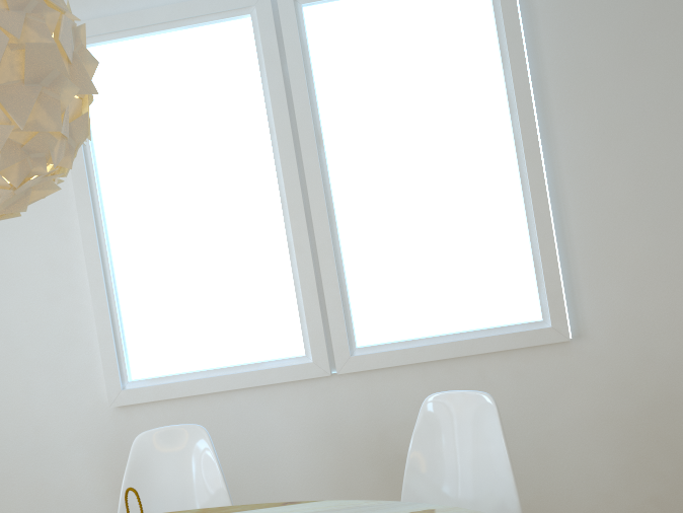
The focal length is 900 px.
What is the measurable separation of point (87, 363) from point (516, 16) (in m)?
2.23

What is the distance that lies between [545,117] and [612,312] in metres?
0.81

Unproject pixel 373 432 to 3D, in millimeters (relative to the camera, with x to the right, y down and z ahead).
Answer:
(129, 711, 3636)

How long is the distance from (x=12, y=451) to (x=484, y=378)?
1.99 meters

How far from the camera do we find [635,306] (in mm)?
3520

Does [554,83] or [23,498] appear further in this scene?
[23,498]

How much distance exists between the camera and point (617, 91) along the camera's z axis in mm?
3499

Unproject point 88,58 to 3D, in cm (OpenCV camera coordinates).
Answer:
(-56, -44, 198)

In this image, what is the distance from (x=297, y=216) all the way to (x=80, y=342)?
1059 millimetres

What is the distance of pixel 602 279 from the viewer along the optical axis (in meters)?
3.53

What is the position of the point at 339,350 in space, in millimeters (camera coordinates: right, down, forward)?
(-6, 374, 3588)

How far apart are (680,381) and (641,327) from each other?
26 centimetres

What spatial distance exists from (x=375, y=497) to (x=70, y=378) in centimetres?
136

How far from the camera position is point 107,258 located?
368 centimetres

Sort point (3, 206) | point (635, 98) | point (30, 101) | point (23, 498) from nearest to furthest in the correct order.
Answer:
point (30, 101) → point (3, 206) → point (635, 98) → point (23, 498)

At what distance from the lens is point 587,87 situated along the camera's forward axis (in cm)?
351

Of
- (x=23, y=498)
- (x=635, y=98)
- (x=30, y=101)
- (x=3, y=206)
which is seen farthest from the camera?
(x=23, y=498)

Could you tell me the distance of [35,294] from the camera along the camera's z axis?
3750mm

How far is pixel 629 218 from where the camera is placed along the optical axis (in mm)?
3511

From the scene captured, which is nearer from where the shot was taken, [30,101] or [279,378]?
[30,101]

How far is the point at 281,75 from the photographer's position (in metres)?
3.57

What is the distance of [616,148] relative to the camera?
11.5ft
